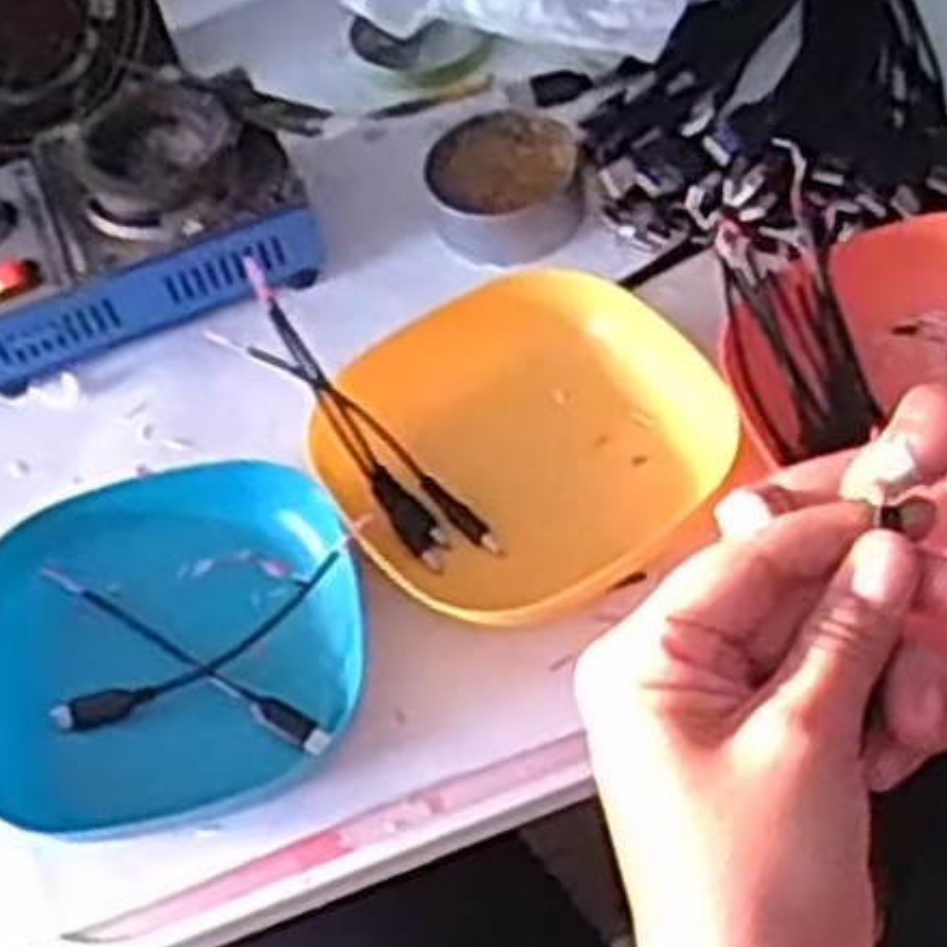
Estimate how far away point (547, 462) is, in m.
0.575
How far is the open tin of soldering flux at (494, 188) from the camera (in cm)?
67.5
